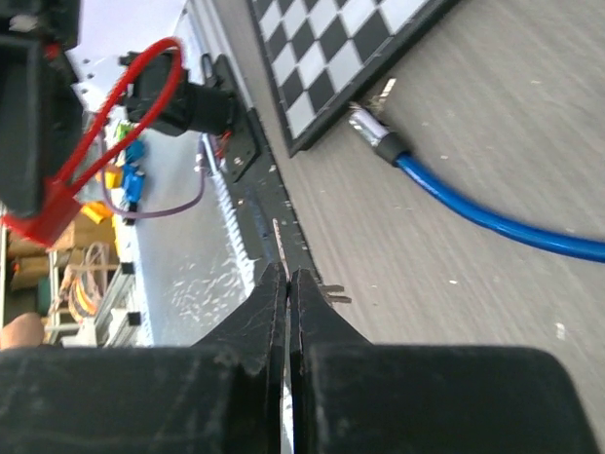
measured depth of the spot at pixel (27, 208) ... 0.194 metres
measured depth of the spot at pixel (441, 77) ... 0.330 metres
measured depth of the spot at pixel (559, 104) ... 0.262 metres
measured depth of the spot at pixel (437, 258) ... 0.324 metres
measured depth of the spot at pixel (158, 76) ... 0.478 metres
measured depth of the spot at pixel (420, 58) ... 0.347 metres
